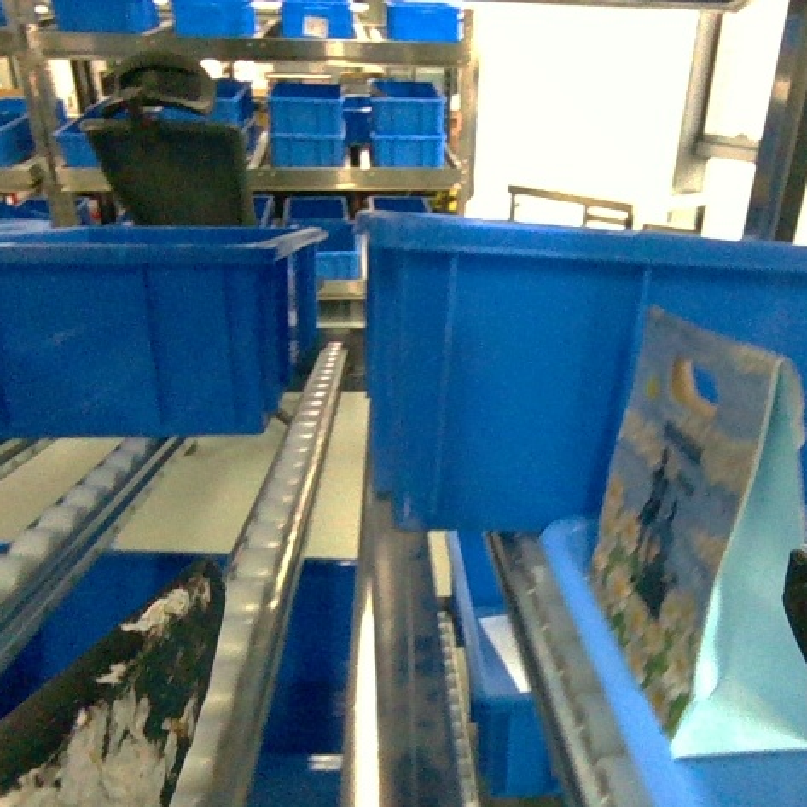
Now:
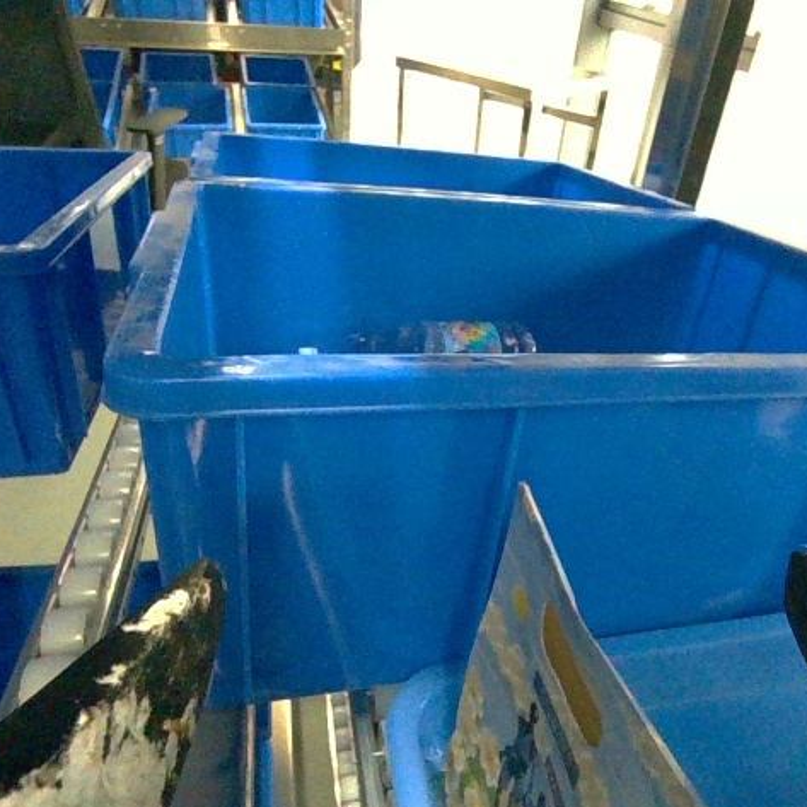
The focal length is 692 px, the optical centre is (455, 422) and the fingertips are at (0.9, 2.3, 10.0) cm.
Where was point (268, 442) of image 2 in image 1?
[469, 278]
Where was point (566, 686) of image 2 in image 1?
[690, 403]
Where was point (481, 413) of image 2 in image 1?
[619, 273]
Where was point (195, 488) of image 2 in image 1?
[416, 314]
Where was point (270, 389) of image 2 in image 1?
[475, 231]
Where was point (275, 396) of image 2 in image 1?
[478, 236]
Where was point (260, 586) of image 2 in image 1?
[453, 408]
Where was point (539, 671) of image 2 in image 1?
[668, 419]
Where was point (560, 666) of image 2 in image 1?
[685, 396]
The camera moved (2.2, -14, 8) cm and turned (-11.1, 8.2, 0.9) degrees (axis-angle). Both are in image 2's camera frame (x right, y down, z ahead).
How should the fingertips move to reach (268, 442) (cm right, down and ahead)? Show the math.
Match in image 1: (469, 278)
Lens distortion: small
Corrected for the turn = (469, 278) rotated by (11.1, -8.2, -0.9) degrees = (363, 129)
Shift in y = 129 − 442 = -313 px
Pixels from centre = 129 − 422 = -293 px
Depth = (focal length × move down − pixels from centre × move ahead) ÷ shift = (692 × (-14) − (-293) × 8) ÷ (-313) = (-9688 − (-2344)) ÷ (-313) = -7344 ÷ (-313) = 23.5 cm
Right of the camera = (x − centre x) × depth ÷ focal length = (268 − 455) × 23.5 ÷ 692 = -6.4 cm
Down from the camera = (y − centre y) × depth ÷ focal length = (442 − 422) × 23.5 ÷ 692 = 0.7 cm
Offset = (right, down, depth) − fingertips = (-6.4, 0.7, 23.5) − (0.9, 2.3, 10.0) = (-7.3, -1.6, 13.5) cm
Between the fingers? no
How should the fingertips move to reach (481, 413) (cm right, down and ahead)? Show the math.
Match in image 1: (619, 273)
Lens distortion: small
Corrected for the turn = (619, 273) rotated by (11.1, -8.2, -0.9) degrees = (520, 128)
Shift in y = 128 − 413 = -285 px
Pixels from centre = 128 − 422 = -294 px
Depth = (focal length × move down − pixels from centre × move ahead) ÷ shift = (692 × (-14) − (-294) × 8) ÷ (-285) = (-9688 − (-2352)) ÷ (-285) = -7336 ÷ (-285) = 25.7 cm
Right of the camera = (x − centre x) × depth ÷ focal length = (481 − 455) × 25.7 ÷ 692 = 1.0 cm
Down from the camera = (y − centre y) × depth ÷ focal length = (413 − 422) × 25.7 ÷ 692 = -0.3 cm
Offset = (right, down, depth) − fingertips = (1.0, -0.3, 25.7) − (0.9, 2.3, 10.0) = (0.1, -2.6, 15.7) cm
Between the fingers? no
